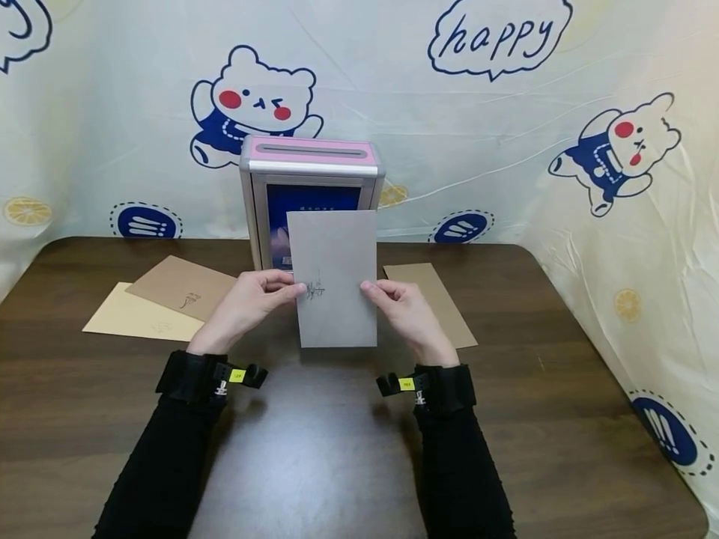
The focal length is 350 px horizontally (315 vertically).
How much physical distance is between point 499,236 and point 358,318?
490mm

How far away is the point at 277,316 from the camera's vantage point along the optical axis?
1.918ft

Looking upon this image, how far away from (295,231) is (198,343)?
0.182 metres

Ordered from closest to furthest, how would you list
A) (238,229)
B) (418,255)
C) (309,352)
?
(309,352), (238,229), (418,255)

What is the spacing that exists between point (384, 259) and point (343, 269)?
1.025 feet

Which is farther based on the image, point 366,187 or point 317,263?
point 366,187

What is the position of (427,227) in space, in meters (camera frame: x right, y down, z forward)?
(0.149, -0.102, 0.769)

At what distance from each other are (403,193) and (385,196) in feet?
0.112

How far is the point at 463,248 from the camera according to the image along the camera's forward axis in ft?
2.766

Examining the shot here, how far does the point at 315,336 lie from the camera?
1.638 ft

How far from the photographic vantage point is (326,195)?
535 millimetres

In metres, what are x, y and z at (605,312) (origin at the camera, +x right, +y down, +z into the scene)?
(0.431, 0.084, 0.617)

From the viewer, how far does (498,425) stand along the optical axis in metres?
0.526

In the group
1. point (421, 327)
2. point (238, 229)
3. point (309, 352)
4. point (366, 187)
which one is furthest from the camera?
point (238, 229)

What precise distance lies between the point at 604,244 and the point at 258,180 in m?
0.592

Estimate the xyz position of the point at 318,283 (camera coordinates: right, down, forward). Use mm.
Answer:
(-56, 21, 474)

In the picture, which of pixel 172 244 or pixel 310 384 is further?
pixel 172 244

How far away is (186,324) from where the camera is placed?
1.868 ft

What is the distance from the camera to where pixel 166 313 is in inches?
22.86

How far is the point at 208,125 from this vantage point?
1.721ft

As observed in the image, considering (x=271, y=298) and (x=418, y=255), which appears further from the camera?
(x=418, y=255)

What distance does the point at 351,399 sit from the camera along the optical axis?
525mm

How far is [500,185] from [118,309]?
2.415 feet
